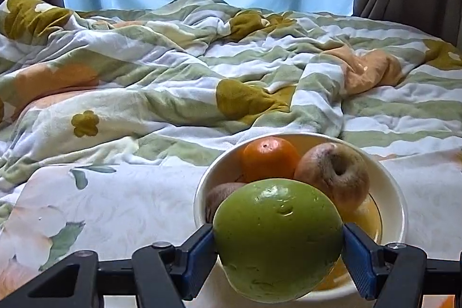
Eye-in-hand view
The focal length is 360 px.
the large green apple depth from viewpoint (m): 0.122
the large green apple width (m): 0.048
